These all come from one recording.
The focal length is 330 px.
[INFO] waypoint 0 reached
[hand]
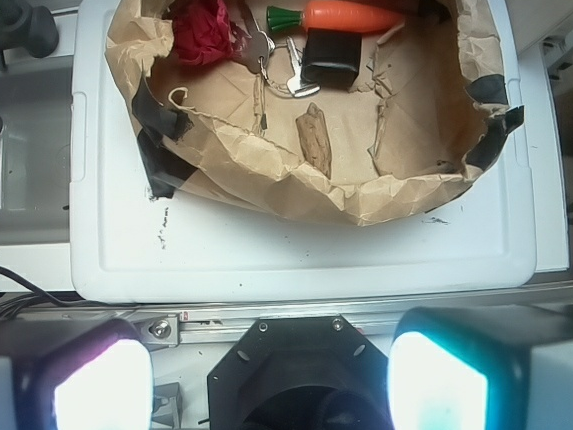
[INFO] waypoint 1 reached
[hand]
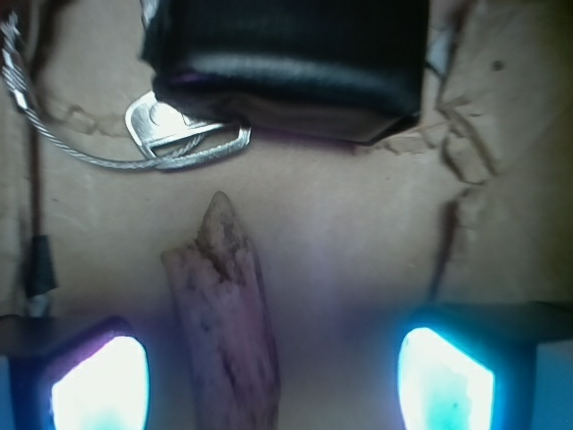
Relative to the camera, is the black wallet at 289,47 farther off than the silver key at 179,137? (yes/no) no
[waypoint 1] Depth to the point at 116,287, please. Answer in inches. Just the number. 3.2
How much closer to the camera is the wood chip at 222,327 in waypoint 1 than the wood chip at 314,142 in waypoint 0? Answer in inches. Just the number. 8.4
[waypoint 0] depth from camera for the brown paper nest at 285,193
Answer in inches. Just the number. 7.0
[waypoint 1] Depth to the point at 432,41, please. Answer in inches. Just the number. 3.3
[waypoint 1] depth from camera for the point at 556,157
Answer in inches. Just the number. 3.6
